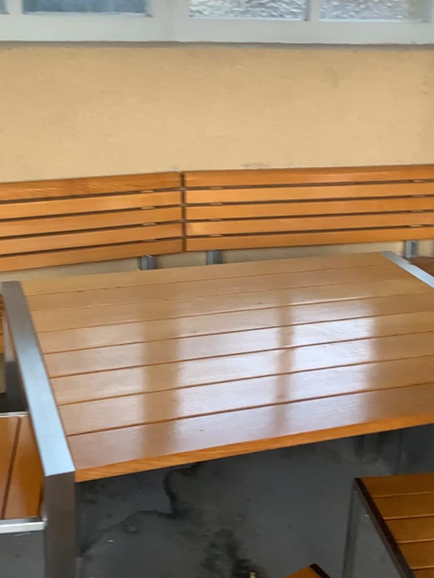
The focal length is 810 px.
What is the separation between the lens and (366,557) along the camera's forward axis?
228cm

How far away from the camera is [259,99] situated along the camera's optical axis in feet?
9.91

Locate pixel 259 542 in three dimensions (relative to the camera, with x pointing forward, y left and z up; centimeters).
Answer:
(236, -12, -72)

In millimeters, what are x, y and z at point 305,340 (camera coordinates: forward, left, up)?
(1905, -208, -120)

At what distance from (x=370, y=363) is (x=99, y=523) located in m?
1.04

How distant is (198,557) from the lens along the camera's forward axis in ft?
7.53

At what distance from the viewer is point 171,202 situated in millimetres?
3010

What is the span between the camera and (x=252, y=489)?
257 cm

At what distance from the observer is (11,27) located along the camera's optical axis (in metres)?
2.68

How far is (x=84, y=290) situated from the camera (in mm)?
2140

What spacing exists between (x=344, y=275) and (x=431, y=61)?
1.31 metres

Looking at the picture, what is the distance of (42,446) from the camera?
1500mm

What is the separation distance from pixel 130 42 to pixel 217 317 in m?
1.28

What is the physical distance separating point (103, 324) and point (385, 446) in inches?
49.3

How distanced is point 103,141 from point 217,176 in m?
0.45

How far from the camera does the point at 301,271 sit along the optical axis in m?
2.31

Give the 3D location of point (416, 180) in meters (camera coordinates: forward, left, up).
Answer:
(3.24, -0.81, 0.44)
